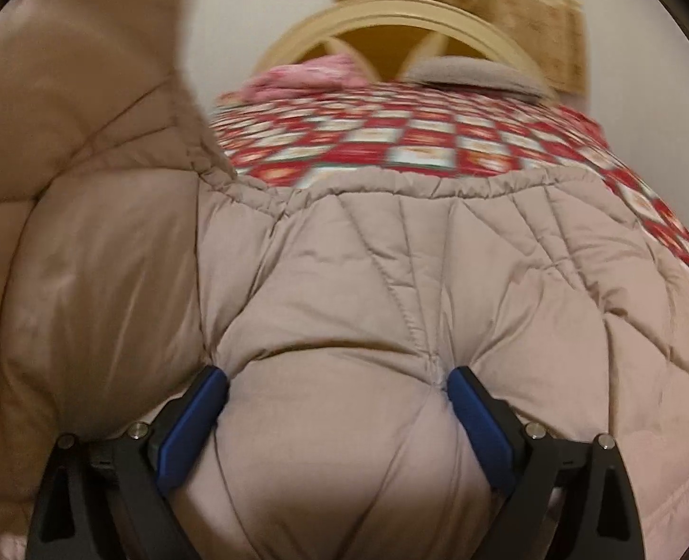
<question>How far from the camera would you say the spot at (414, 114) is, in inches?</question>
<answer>21.9</answer>
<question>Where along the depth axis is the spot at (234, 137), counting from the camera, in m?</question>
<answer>0.608</answer>
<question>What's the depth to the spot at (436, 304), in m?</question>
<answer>0.132</answer>
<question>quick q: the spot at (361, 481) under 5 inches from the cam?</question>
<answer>Yes</answer>
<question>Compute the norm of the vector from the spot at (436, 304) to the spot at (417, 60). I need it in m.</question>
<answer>1.548</answer>
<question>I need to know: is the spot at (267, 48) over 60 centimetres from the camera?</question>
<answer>Yes</answer>
